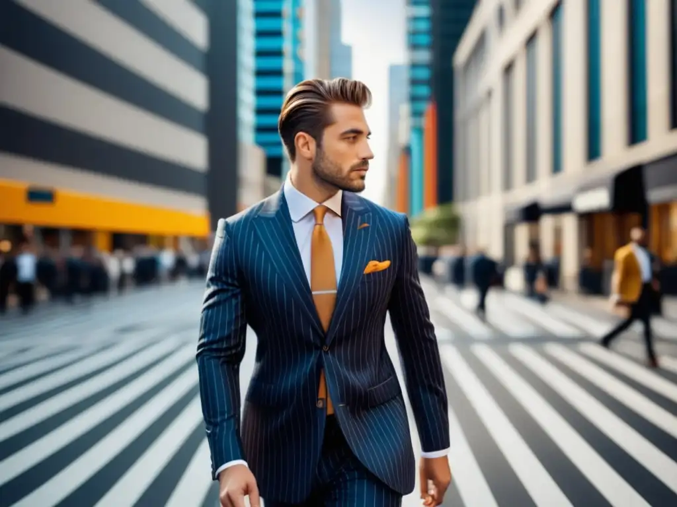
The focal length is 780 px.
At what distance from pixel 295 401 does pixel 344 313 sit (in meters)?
0.29

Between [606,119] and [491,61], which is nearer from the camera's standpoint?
[606,119]

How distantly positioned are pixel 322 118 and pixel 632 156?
23.4 meters

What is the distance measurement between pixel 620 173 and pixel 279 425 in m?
21.6

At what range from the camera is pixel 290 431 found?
2271 mm

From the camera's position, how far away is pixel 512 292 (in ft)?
99.2

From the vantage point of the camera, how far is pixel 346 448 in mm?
2266

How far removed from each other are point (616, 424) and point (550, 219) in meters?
28.7

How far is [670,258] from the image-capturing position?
20.9m

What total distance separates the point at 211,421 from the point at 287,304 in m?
0.39

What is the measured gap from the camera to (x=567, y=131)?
1246 inches

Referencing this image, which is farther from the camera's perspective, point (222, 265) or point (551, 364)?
point (551, 364)

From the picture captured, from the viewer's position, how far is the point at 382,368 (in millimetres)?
2430

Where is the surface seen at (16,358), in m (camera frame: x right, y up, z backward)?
(-4.86, -1.59, -11.86)

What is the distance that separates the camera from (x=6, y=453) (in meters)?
6.36

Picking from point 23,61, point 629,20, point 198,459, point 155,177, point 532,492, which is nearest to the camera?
point 532,492

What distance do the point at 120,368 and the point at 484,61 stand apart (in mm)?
51285

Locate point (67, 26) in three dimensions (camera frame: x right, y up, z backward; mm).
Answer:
(-11499, 9674, -33312)

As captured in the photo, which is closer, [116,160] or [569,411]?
[569,411]

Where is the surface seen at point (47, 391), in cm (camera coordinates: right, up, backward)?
(-339, -160, -912)

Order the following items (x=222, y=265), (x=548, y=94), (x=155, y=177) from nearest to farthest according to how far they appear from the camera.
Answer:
(x=222, y=265)
(x=548, y=94)
(x=155, y=177)

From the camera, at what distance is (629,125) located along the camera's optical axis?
24328mm

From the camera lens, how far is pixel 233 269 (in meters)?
2.27
